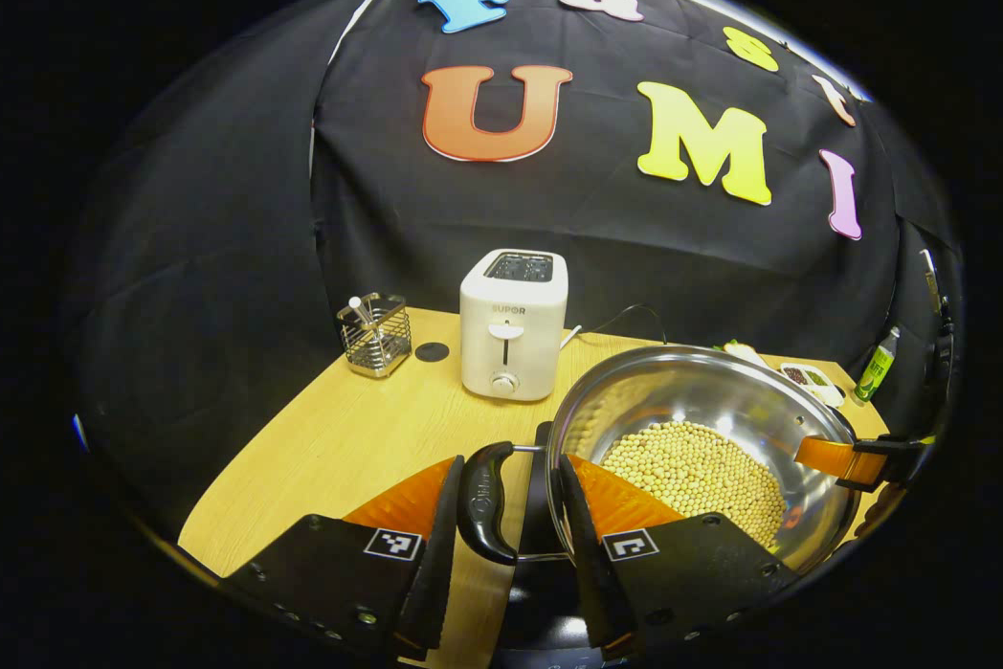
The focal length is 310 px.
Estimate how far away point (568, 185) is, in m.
0.595
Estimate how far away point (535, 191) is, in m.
0.613
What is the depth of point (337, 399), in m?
0.347
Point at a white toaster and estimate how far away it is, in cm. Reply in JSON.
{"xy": [512, 289], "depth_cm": 32.8}
